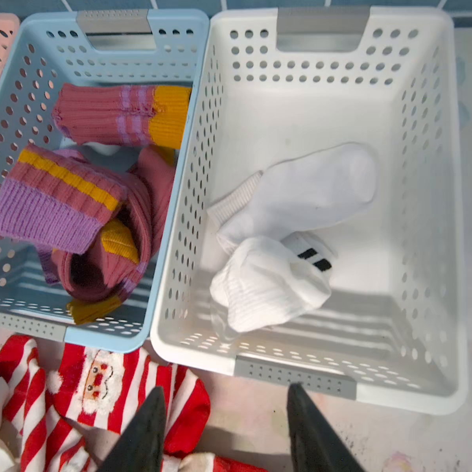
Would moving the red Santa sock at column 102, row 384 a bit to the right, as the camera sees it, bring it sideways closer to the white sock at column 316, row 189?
Yes
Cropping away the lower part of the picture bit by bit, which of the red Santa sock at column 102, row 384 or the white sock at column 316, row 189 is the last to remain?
The white sock
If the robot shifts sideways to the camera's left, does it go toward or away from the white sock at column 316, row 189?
Away from
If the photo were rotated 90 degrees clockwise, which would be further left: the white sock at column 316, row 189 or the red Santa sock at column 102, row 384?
The red Santa sock
